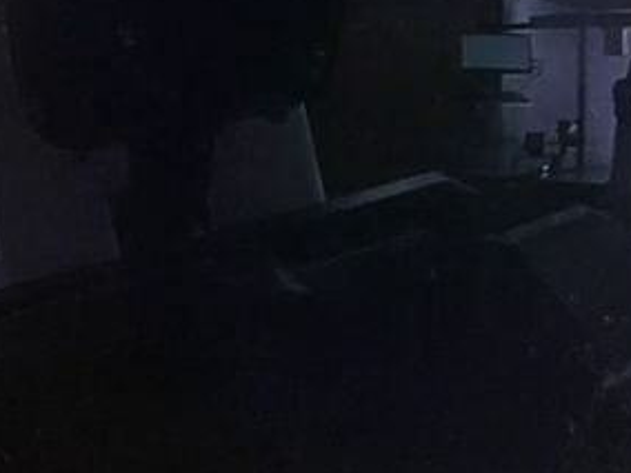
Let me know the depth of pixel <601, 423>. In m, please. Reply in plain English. That's 0.060 metres.
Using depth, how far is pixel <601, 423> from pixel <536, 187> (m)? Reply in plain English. Straight line: 0.022 metres.
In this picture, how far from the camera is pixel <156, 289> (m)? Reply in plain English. The camera is 0.055 metres from pixel <156, 289>.
